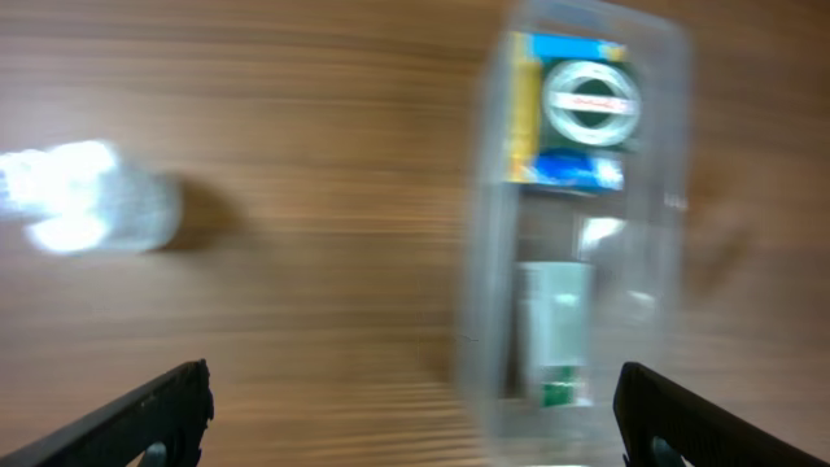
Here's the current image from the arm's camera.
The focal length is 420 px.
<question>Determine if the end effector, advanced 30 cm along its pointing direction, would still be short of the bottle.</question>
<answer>no</answer>
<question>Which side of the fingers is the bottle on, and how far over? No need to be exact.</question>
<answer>I'd say 17 cm to the left.</answer>
